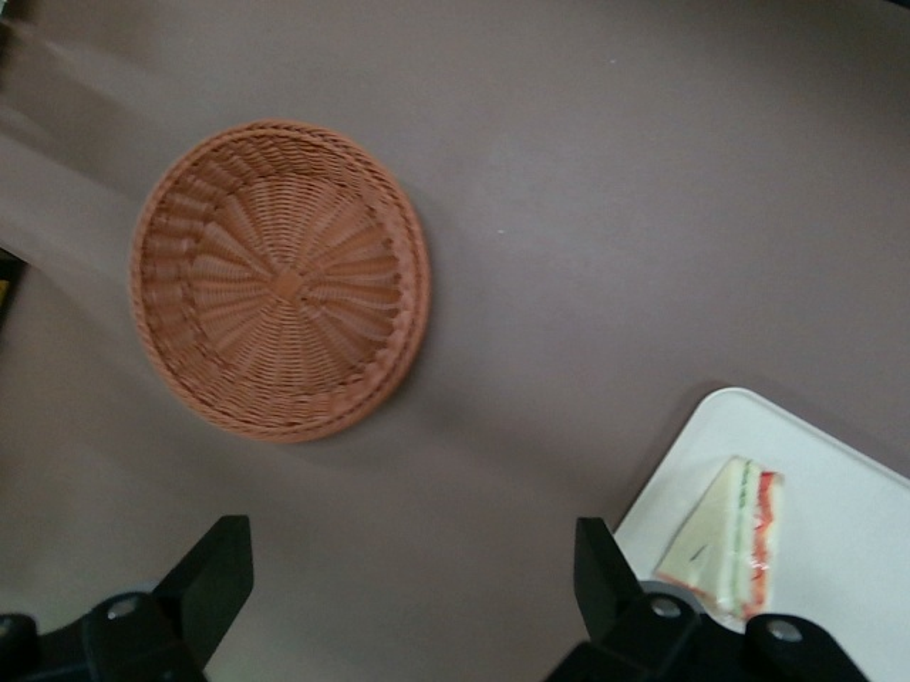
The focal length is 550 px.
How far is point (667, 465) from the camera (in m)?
0.520
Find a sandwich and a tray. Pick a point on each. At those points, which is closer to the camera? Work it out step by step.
Sandwich: at (732, 539), depth ≈ 45.2 cm
Tray: at (839, 483), depth ≈ 50.1 cm
Compare the depths: 45.2 < 50.1
Answer: sandwich
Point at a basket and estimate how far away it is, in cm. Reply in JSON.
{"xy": [279, 279], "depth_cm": 54.6}
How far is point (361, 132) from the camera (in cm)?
53.5
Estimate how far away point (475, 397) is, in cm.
54.2
